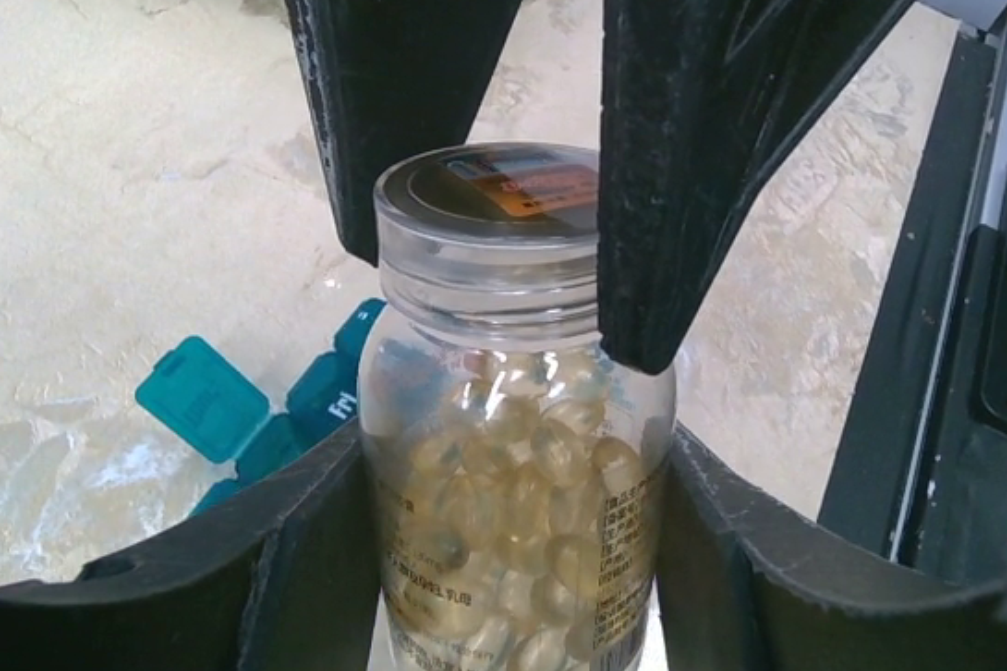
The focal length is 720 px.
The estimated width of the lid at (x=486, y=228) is 0.027 m.
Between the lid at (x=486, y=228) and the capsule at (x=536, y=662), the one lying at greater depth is the capsule.
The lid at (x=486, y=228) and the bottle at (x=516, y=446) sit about 0.029 m from each other.
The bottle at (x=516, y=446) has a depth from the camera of 0.094 m.
